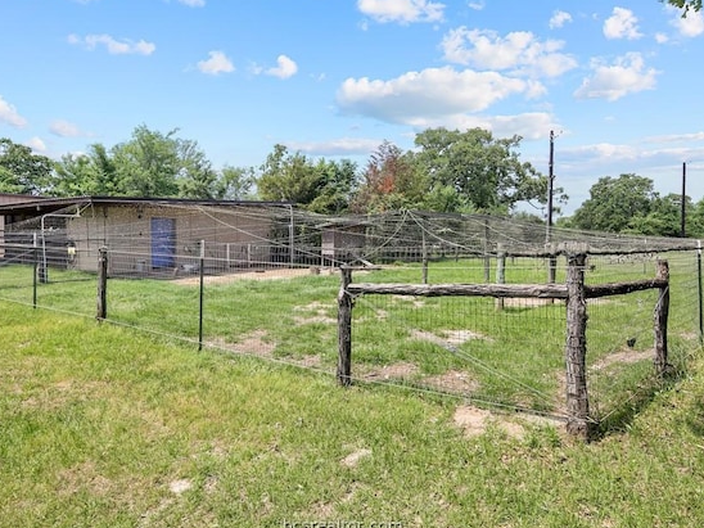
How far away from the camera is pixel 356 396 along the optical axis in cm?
423

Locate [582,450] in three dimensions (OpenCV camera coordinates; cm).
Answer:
(149, 121, 321)

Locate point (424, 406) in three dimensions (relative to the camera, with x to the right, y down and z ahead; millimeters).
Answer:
(583, 1150, 3972)

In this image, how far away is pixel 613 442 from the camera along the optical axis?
10.9 feet

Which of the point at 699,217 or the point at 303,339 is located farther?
the point at 699,217

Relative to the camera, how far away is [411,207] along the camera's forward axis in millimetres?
25840

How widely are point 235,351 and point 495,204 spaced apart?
121ft

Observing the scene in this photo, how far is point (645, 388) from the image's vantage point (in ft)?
13.9

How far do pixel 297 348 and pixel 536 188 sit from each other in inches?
1483

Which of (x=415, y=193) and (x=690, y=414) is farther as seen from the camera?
(x=415, y=193)

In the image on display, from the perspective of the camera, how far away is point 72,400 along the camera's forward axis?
420cm

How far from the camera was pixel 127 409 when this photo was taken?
3976 mm

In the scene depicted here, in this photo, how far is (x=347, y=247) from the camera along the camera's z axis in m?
20.3

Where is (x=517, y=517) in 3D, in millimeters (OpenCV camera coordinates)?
(852, 1308, 2555)

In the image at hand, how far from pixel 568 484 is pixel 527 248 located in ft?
28.8

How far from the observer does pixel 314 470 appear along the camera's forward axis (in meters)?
3.01

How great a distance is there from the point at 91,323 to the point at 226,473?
4.84 metres

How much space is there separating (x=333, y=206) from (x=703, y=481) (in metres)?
26.2

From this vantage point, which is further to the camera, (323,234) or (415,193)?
(415,193)

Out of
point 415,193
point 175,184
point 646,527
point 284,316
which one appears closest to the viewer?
point 646,527

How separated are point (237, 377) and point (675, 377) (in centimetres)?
406

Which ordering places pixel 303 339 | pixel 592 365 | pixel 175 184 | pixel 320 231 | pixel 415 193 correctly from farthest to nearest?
1. pixel 175 184
2. pixel 415 193
3. pixel 320 231
4. pixel 303 339
5. pixel 592 365

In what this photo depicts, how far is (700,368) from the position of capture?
15.7 ft
